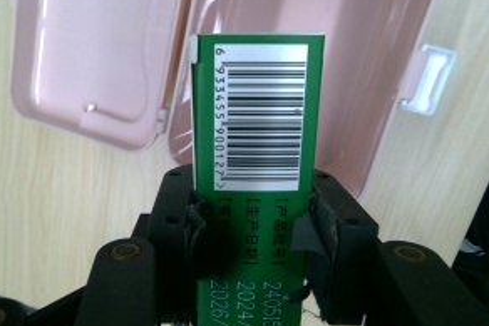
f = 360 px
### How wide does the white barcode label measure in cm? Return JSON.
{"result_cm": 2.1}

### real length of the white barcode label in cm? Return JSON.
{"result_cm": 3.4}

